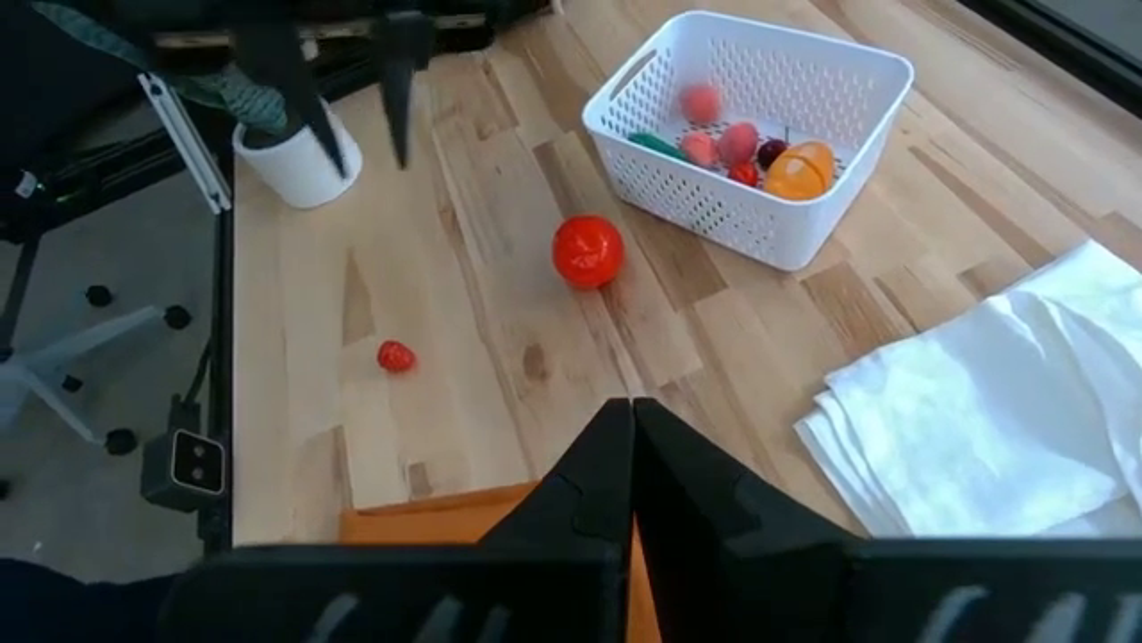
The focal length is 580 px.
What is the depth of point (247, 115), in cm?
51.6
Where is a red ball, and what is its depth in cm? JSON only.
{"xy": [587, 250], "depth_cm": 42.6}
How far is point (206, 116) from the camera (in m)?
0.635
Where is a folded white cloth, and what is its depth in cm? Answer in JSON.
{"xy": [982, 411], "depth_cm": 33.3}
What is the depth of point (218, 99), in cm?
49.5
